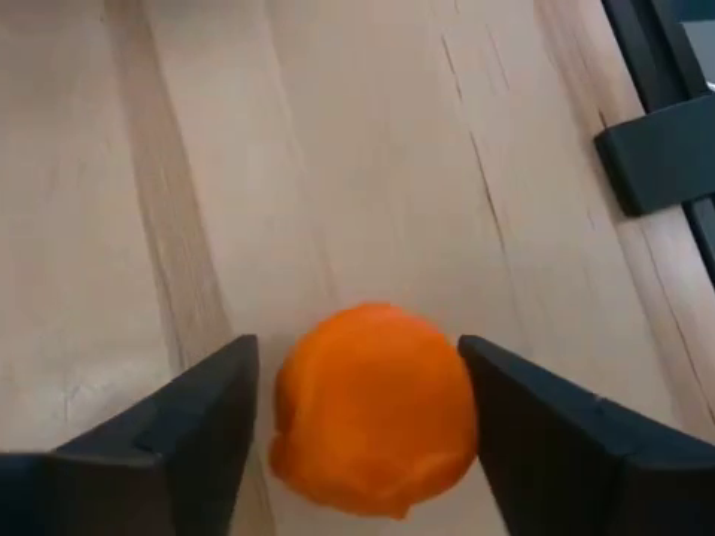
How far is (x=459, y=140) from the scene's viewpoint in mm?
135

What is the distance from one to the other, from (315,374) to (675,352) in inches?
3.92

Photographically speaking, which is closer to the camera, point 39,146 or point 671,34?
point 39,146

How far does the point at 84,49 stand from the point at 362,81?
7.7 cm

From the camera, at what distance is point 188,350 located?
0.378ft

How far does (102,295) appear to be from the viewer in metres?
0.115

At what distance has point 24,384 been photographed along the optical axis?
0.356ft

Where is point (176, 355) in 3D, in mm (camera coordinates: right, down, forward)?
(-44, 21, 115)

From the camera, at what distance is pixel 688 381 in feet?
0.425

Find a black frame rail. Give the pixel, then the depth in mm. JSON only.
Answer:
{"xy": [656, 69], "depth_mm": 146}

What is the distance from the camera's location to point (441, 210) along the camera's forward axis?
130mm

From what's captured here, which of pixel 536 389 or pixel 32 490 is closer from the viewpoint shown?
pixel 32 490

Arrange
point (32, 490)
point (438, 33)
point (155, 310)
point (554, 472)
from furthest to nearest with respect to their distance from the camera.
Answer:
point (438, 33) > point (155, 310) > point (554, 472) > point (32, 490)

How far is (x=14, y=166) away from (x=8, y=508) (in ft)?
0.379

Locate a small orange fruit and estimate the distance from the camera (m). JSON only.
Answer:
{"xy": [373, 410], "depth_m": 0.087}

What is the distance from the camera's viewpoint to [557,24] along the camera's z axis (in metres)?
0.146

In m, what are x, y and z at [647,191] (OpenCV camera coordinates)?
(0.076, -0.020, 0.133)

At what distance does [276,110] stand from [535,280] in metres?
0.082

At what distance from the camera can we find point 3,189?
117 mm
